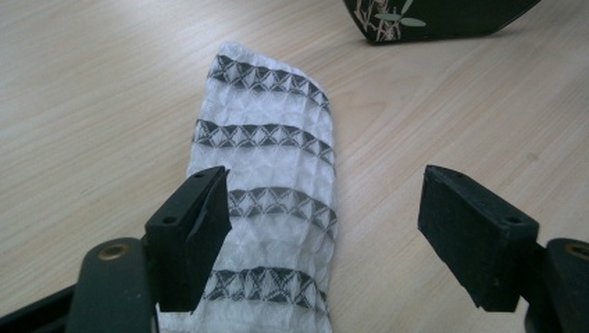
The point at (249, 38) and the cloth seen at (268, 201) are 0.16 meters apart.
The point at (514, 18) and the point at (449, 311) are 0.22 meters apart.
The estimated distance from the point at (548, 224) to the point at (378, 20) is 0.16 meters.
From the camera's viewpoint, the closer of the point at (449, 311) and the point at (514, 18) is the point at (449, 311).
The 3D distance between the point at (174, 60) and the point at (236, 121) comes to 0.11 meters.
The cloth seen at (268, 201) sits 0.13 meters from the camera.
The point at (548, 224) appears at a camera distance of 0.16 meters.
